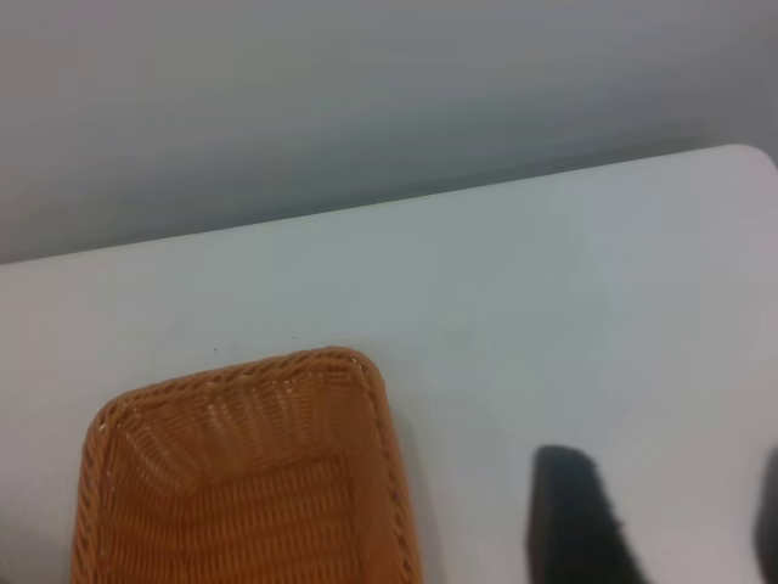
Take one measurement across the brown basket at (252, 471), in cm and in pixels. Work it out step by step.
Real span ≈ 20.5 cm
Opposite edges: (82, 465), (400, 465)
Span in the image = 400 - 82 = 318 px
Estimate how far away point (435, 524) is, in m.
0.509
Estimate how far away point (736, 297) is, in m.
0.583
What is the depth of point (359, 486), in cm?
51.7
